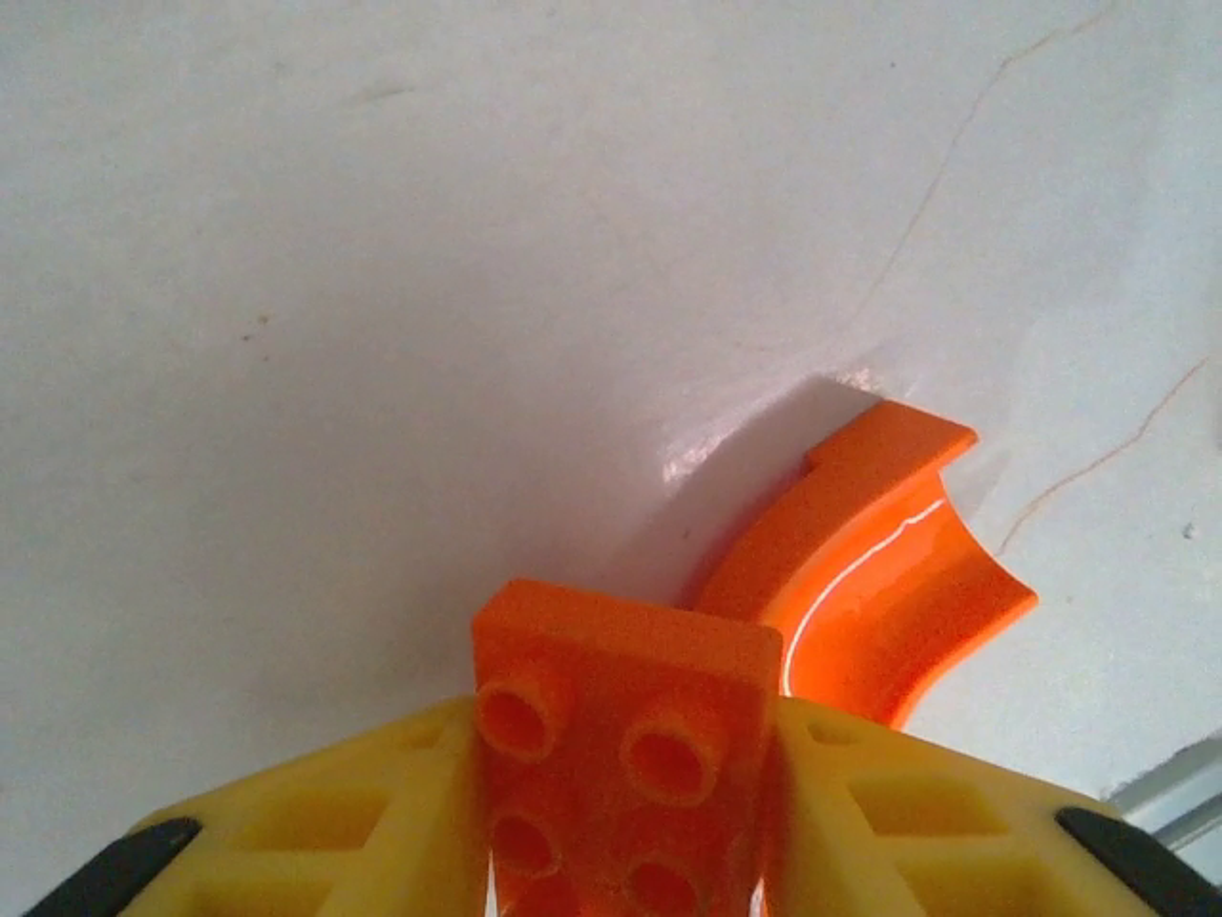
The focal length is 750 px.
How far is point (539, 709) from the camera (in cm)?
7.4
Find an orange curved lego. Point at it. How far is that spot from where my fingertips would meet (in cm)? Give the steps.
Where the fingertips would meet: at (624, 737), depth ≈ 9.4 cm
Orange curved lego: at (875, 587), depth ≈ 10.9 cm
Forward = object depth - fingertip depth = 10.9 - 9.4 = 1.5 cm
Right of the fingertips ≈ 3.7 cm
Down from the fingertips ≈ -1.6 cm
Distance = √(forward² + right² + down²) = √(1.5² + 3.7² + (-1.6)²) = 4.3 cm
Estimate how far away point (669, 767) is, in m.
0.07
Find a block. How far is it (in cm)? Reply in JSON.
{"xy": [625, 711], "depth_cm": 7.5}
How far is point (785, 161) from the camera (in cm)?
9.6
